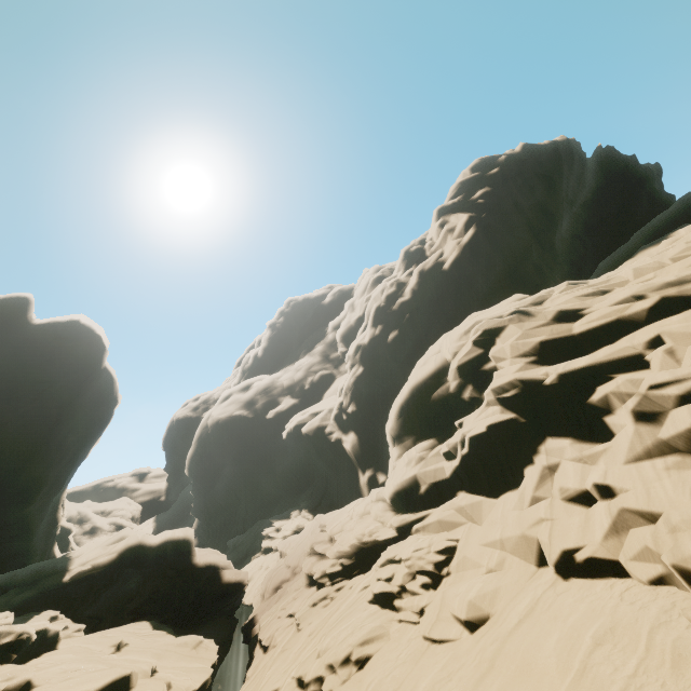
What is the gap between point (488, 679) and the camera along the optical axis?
848cm

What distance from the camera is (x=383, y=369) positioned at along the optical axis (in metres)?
43.4

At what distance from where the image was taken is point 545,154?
140 feet

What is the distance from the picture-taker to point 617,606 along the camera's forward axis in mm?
8148

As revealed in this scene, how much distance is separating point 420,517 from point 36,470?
106ft

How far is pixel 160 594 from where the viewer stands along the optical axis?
20797 mm

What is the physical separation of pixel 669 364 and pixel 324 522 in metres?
22.6

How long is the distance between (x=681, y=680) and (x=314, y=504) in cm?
4303

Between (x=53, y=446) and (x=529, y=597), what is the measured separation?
37945mm

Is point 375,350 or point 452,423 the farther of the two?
point 375,350

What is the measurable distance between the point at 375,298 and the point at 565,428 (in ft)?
120

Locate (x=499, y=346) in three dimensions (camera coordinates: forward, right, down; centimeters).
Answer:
(1772, 789, 3)

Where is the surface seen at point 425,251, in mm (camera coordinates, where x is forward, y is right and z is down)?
(44938, 10462, -12288)

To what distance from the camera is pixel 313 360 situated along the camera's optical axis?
7219 centimetres

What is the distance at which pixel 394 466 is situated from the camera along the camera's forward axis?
78.8 feet

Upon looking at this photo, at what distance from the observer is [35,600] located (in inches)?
768

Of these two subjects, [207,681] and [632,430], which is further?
[207,681]

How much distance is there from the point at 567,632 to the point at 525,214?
1645 inches

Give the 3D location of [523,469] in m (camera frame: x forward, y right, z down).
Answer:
(14.32, 7.36, 5.12)

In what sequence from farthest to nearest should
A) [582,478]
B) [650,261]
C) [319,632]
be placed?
[650,261], [319,632], [582,478]

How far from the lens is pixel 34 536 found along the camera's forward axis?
105 ft

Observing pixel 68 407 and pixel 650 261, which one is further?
pixel 68 407

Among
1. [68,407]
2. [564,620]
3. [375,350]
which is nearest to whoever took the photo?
[564,620]
